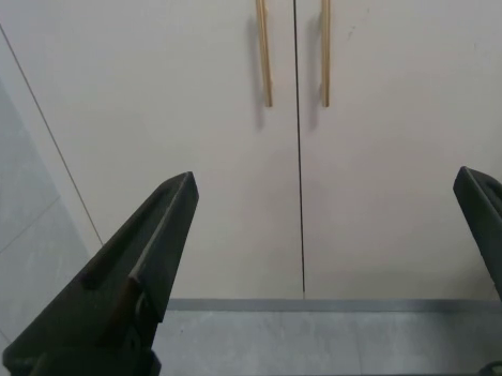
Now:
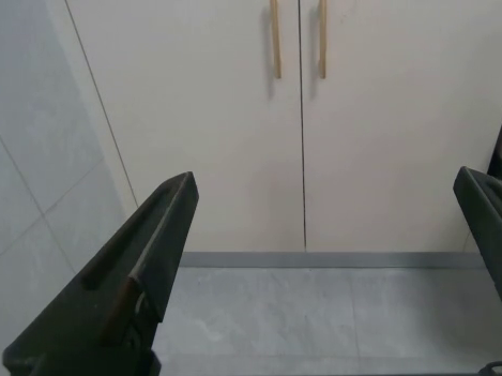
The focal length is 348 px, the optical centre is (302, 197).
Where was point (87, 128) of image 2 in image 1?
[34, 164]
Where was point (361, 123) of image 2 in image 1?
[372, 159]
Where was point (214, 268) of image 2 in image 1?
[200, 311]
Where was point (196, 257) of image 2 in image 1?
[179, 303]
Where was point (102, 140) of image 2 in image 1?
[55, 178]
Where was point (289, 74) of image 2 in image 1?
[283, 100]
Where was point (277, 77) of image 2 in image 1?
[268, 105]
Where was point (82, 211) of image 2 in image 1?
[28, 268]
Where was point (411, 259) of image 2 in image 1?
[426, 305]
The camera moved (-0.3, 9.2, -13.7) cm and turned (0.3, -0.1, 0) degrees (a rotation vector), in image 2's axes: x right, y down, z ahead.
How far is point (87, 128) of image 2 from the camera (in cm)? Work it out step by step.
Match in image 1: (34, 164)
Lens distortion: too large to triangulate
Estimated depth ≈ 71.3 cm
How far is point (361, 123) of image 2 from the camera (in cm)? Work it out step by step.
Match in image 1: (372, 159)
Lens distortion: small
Corrected for the turn = (372, 159) rotated by (-0.3, 0.1, 0) degrees = (373, 161)
Shift in y = 161 - 123 = 38 px
Pixels from centre = 161 - 197 = -36 px
Depth = (focal length · move down - pixels from centre · move ahead) / shift = (348 · 9.2 - (-36) · (-13.7)) / 38 = (3201.6 - 493.2) / 38 = 2708.4 / 38 = 71.3 cm
